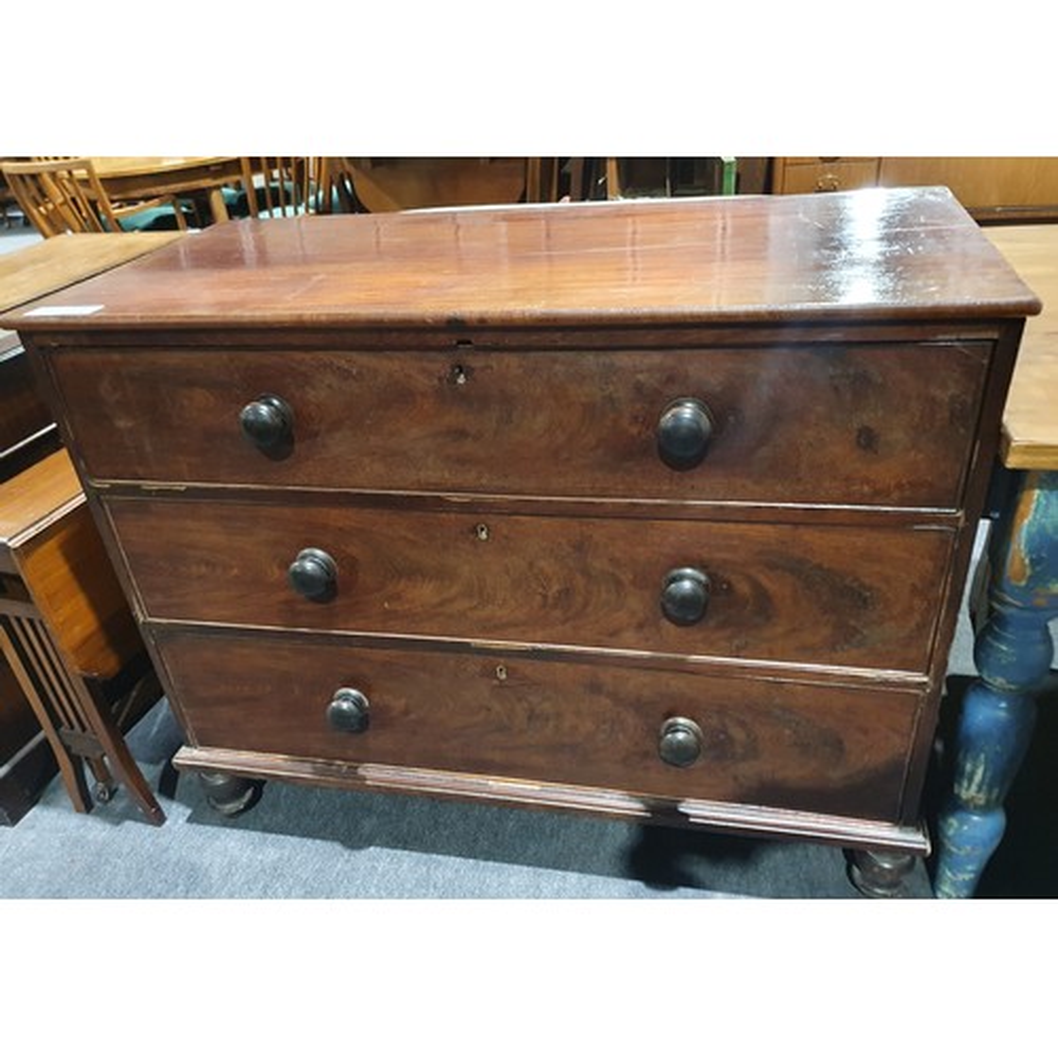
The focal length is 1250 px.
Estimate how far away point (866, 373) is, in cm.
134.1
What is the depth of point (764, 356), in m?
1.354
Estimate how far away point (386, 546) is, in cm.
158.5
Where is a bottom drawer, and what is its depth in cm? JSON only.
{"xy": [549, 722], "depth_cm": 169.3}
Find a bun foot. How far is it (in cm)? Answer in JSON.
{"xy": [879, 872], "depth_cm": 172.0}
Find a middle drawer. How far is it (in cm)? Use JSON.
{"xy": [544, 580], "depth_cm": 156.2}
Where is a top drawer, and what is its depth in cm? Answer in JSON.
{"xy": [546, 417], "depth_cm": 143.9}
